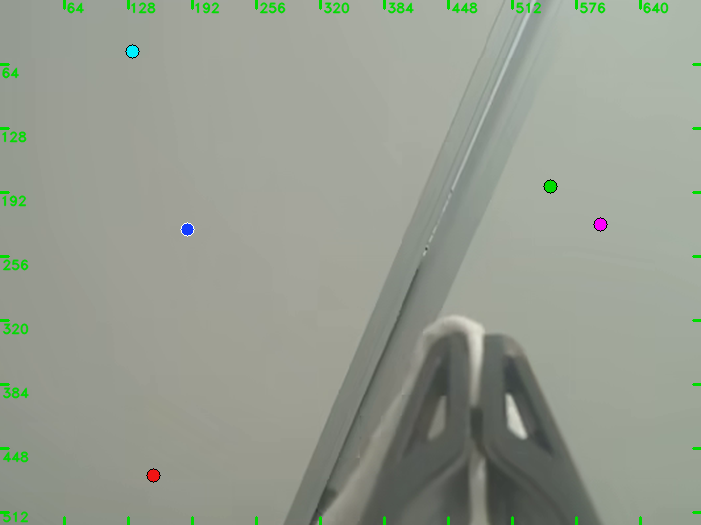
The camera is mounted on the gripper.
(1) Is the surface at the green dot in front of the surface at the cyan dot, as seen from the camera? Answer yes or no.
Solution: No.
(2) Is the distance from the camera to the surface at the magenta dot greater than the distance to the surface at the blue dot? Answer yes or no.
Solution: Yes.
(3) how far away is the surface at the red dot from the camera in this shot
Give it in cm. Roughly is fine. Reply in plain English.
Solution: Close to 60 centimeters.
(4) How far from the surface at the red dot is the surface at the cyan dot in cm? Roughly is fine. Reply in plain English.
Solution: It's about 35 centimeters.
